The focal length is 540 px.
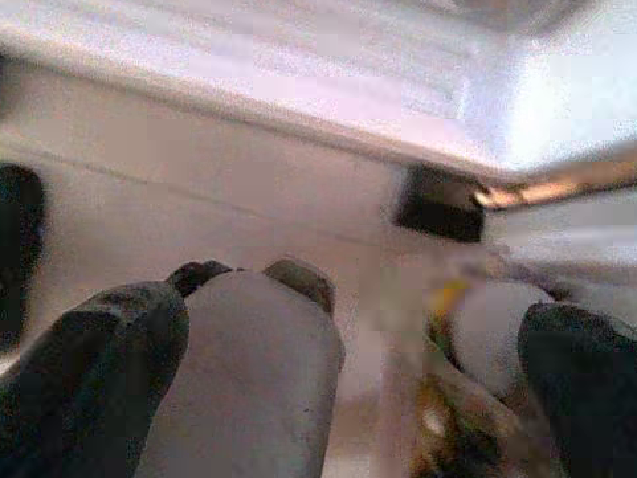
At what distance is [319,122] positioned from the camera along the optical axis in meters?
0.47

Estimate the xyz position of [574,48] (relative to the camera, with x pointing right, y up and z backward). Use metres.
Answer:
(0.171, 0.127, -0.363)

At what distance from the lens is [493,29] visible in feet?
1.47

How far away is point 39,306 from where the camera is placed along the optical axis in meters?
0.56

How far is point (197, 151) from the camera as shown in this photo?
569 mm

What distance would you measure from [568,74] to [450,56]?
0.12 m

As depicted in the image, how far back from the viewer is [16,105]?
0.55 metres

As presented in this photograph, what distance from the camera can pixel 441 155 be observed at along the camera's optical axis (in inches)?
18.68

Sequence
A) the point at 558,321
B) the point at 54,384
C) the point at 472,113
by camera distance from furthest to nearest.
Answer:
the point at 472,113, the point at 558,321, the point at 54,384

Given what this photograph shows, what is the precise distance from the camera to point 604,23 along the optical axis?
0.33 meters

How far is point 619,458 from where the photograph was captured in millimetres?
74

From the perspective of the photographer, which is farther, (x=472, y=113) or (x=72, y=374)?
(x=472, y=113)

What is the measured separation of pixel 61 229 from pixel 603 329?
569mm

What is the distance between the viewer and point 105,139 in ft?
1.84

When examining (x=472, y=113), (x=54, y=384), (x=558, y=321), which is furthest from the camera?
(x=472, y=113)

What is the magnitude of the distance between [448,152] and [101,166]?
1.153 ft

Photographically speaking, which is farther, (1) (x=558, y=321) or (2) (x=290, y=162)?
(2) (x=290, y=162)

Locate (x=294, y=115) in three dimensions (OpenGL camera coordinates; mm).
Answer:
(-21, 107, -473)

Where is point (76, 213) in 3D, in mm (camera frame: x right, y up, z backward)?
(-253, 26, -559)

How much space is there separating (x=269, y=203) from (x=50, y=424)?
1.709 ft

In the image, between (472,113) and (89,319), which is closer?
(89,319)

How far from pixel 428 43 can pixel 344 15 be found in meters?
0.07
